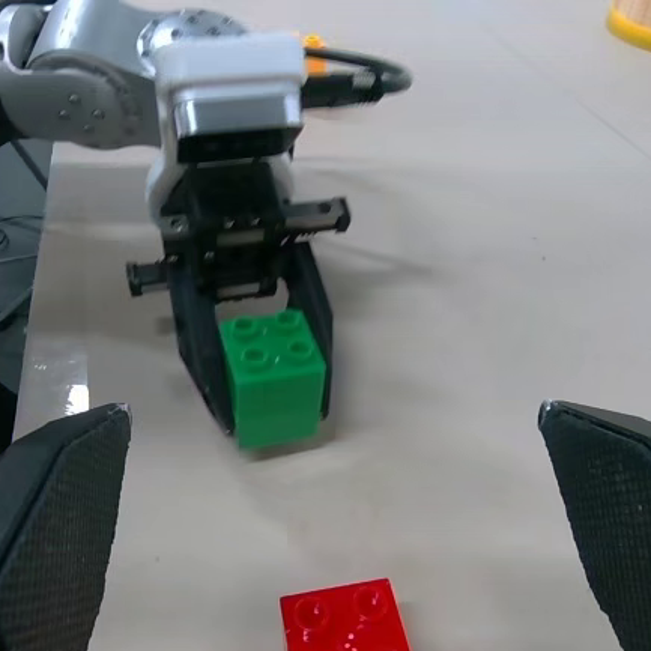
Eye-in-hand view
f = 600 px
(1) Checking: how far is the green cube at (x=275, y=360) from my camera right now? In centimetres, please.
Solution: 19.6 cm.
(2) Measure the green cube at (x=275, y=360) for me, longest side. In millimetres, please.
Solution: 46 mm.
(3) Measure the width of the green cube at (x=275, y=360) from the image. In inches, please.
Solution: 1.2 in.
